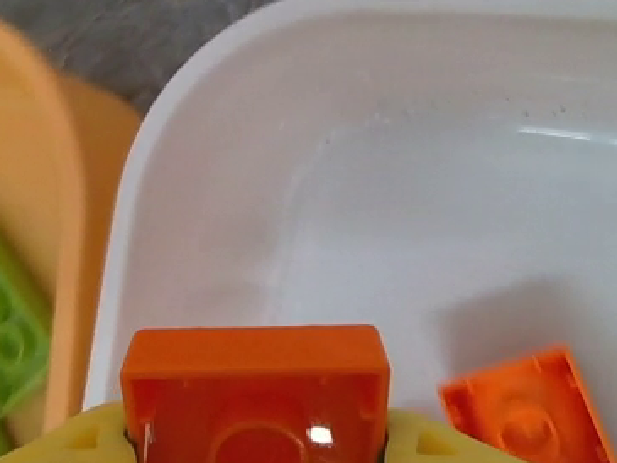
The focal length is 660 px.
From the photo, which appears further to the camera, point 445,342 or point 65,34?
point 65,34

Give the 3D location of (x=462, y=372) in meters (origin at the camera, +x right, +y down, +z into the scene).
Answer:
(0.040, 0.037, 0.177)

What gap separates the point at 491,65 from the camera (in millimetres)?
145

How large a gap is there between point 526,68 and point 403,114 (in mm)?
37

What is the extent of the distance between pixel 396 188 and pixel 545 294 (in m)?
0.046

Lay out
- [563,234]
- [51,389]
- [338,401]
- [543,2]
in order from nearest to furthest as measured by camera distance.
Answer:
[338,401] < [543,2] < [51,389] < [563,234]

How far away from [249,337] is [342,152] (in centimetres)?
10.9

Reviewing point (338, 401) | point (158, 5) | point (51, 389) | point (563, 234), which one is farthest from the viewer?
point (158, 5)

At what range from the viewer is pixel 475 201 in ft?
0.571

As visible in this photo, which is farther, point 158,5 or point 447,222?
point 158,5

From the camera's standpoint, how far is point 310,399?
7.5 centimetres

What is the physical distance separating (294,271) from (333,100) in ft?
0.170

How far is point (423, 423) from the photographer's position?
0.277 ft

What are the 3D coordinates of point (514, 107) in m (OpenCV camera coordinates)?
(0.051, -0.031, 0.164)

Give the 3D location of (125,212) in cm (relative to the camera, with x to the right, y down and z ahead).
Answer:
(-3.8, -0.4, 13.6)

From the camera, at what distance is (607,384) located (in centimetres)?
16.6

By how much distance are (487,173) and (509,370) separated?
50mm

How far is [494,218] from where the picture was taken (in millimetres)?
173

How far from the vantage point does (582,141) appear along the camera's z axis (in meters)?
0.164

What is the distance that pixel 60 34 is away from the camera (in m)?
0.220

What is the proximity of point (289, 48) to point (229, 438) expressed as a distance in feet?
0.271

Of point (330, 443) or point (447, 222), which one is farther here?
point (447, 222)

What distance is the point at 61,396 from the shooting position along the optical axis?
143 mm
